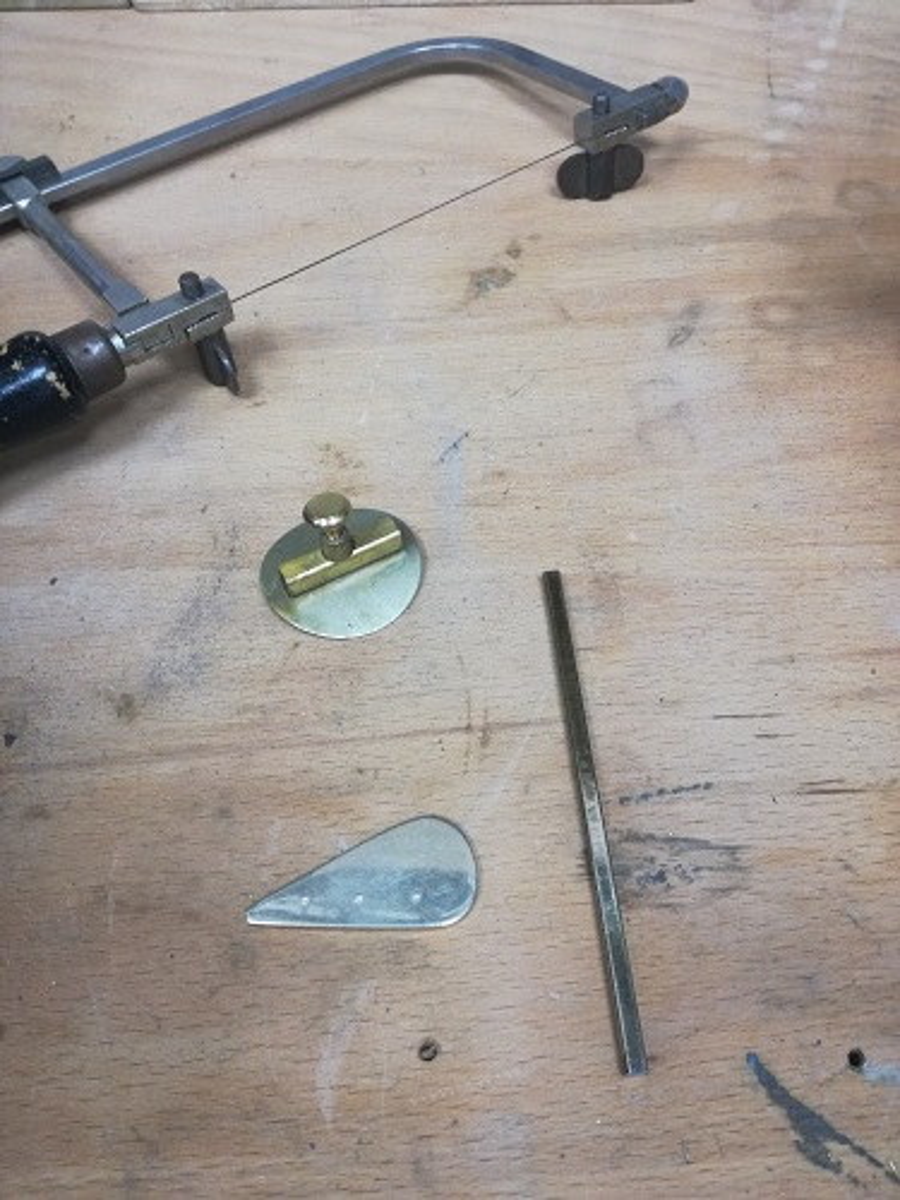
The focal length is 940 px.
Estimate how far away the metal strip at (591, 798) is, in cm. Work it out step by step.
Opposite edges: (552, 570), (635, 1076)
Physical size ~ 9.9 cm
Size in pixels = sqrt((635 - 552)**2 + (1076 - 570)**2) = 513 px
Depth = focal length * physical size / size in pixels = 940 * 9.9 / 513 = 18.1 cm
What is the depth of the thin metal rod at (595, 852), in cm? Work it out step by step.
Opposite edges: (552, 572), (634, 1077)
Physical size ~ 9.9 cm
Size in pixels = sqrt((634 - 552)**2 + (1077 - 572)**2) = 512 px
Depth = focal length * physical size / size in pixels = 940 * 9.9 / 512 = 18.2 cm
